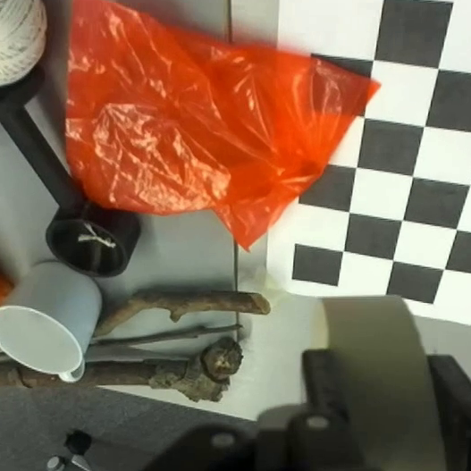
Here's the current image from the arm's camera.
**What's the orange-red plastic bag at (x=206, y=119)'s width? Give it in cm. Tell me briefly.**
I'd put it at 18.3 cm.

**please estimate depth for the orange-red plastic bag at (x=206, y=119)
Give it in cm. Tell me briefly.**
Somewhere near 44.4 cm.

